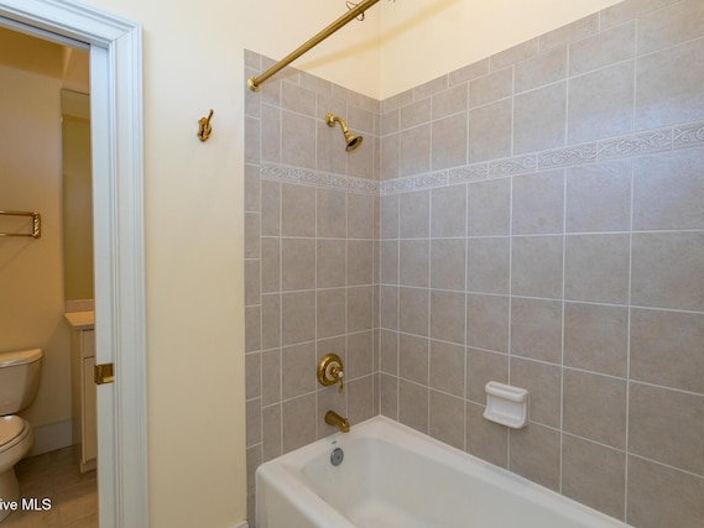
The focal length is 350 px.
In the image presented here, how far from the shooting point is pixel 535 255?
128 centimetres

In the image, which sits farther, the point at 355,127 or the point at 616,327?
the point at 355,127

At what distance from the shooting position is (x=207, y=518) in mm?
1234

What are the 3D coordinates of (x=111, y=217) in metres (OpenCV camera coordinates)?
(-0.73, -0.14, 1.01)

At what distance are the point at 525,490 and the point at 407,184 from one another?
1.31m

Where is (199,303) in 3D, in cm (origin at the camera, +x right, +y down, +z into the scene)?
(-54, 14, 120)

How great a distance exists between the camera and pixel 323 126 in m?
1.54

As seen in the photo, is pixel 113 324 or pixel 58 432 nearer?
pixel 113 324

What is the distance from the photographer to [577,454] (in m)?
1.21

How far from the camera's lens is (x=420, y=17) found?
5.28 feet

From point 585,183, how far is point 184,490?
5.59ft

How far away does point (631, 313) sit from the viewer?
110 centimetres

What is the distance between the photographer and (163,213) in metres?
1.11

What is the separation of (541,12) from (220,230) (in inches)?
54.2

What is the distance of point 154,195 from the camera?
1090mm

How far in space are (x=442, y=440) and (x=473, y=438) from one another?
16 cm

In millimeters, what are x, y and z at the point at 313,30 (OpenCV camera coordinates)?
(-171, -1020, 1504)

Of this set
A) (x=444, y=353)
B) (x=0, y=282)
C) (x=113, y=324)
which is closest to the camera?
(x=113, y=324)

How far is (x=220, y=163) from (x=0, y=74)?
2101 millimetres

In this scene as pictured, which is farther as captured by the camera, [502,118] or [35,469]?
[35,469]

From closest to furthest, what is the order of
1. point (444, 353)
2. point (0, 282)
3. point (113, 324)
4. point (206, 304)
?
1. point (113, 324)
2. point (206, 304)
3. point (444, 353)
4. point (0, 282)

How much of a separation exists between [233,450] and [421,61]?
1.84 metres

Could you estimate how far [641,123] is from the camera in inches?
42.1
